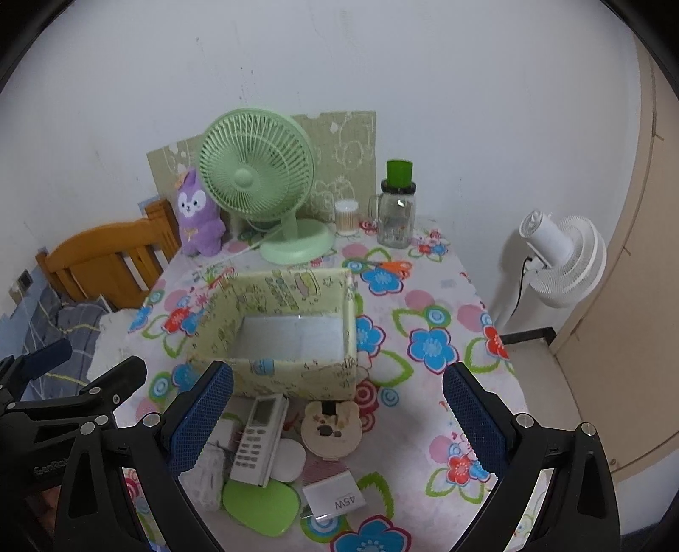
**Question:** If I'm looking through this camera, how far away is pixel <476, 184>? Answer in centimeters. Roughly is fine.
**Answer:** about 59 cm

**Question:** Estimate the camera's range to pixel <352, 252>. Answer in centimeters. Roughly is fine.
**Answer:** about 56 cm

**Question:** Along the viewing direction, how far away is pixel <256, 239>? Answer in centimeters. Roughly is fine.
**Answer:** about 63 cm

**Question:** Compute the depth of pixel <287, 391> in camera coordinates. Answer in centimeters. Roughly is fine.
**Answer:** about 29 cm

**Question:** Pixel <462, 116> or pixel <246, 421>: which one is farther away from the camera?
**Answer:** pixel <462, 116>

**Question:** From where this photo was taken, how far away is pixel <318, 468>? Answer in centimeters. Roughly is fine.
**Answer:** about 25 cm

